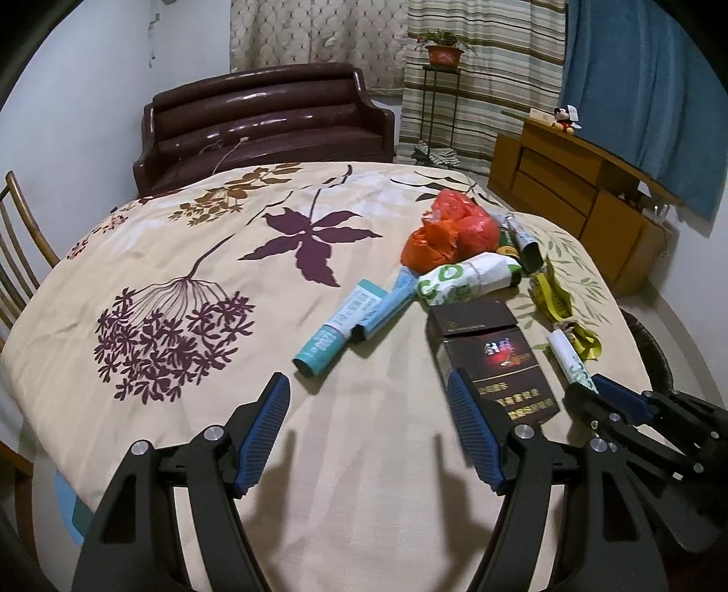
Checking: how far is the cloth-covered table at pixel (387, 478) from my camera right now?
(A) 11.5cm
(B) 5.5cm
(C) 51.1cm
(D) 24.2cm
(A) 11.5cm

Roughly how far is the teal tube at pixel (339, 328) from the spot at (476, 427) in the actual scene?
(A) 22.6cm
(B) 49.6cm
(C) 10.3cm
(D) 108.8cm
(C) 10.3cm

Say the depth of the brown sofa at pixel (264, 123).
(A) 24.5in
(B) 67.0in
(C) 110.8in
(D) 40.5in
(B) 67.0in

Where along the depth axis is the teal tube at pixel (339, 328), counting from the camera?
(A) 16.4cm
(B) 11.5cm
(A) 16.4cm

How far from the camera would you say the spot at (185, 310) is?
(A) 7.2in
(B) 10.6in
(A) 7.2in

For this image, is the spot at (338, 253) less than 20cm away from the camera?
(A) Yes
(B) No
(B) No

